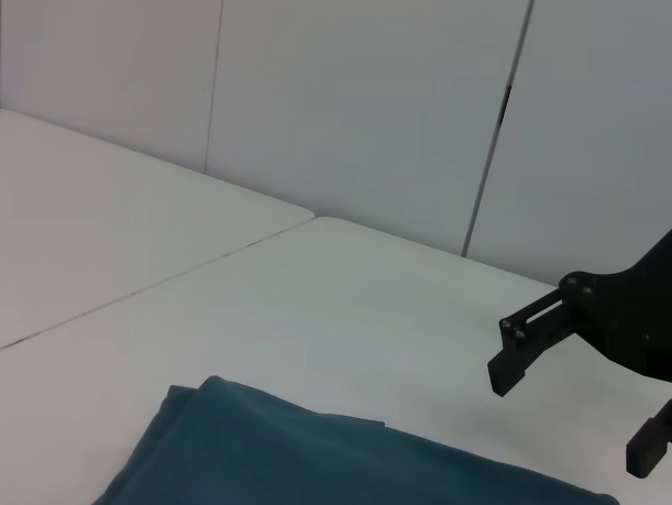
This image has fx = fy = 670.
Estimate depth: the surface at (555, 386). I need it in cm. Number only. 54.5
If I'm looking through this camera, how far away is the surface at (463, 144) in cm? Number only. 78.8
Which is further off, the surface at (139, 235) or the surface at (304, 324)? surface at (139, 235)
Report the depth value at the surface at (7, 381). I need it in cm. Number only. 42.3
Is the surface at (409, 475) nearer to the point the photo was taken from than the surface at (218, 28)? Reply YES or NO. YES
